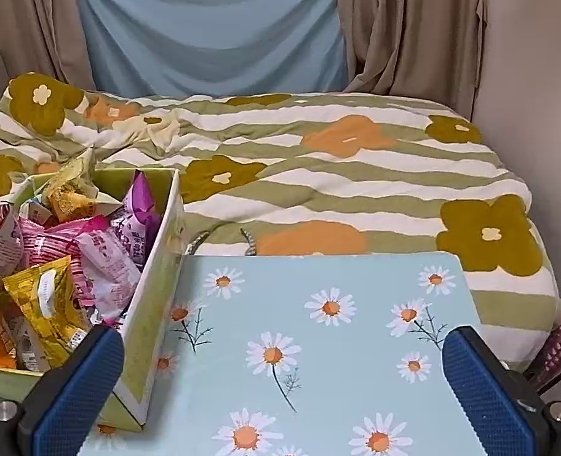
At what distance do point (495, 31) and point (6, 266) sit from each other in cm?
159.8

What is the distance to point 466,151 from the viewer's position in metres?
1.05

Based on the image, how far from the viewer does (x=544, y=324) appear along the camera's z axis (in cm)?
63.8

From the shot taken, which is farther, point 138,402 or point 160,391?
point 160,391

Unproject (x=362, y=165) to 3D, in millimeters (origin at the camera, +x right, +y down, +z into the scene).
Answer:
(225, -171, 1018)

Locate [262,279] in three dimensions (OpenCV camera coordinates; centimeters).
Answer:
(-2.4, 6.9, 50.2)

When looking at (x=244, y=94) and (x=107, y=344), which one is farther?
(x=244, y=94)

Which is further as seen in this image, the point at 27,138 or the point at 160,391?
the point at 27,138

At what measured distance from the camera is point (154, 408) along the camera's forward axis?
0.36 m

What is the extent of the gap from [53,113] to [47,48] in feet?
1.61

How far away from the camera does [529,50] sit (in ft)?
3.11

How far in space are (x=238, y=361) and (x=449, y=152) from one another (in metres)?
0.93

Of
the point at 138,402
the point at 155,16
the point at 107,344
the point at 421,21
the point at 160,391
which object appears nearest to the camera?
the point at 107,344

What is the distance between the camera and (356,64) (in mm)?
1424

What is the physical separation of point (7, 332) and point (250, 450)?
0.29m

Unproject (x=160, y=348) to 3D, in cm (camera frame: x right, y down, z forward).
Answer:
(-13.9, 14.0, 40.8)

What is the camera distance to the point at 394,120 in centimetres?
118.3

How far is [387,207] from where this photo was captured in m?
0.89

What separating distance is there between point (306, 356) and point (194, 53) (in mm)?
1535

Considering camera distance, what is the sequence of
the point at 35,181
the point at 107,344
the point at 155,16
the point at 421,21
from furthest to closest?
the point at 155,16
the point at 421,21
the point at 35,181
the point at 107,344

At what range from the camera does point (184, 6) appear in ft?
4.61

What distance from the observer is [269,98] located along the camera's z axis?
1.35 meters

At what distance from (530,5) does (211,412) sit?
4.553 feet
